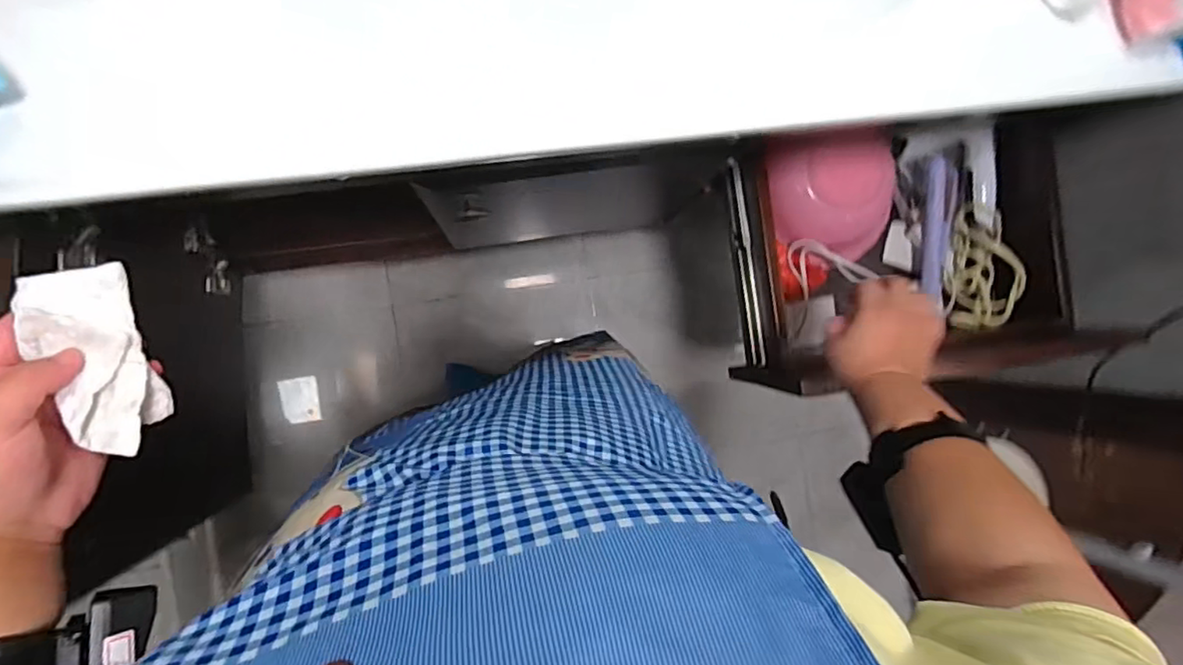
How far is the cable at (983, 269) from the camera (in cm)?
78.5
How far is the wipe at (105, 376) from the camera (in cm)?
32.6
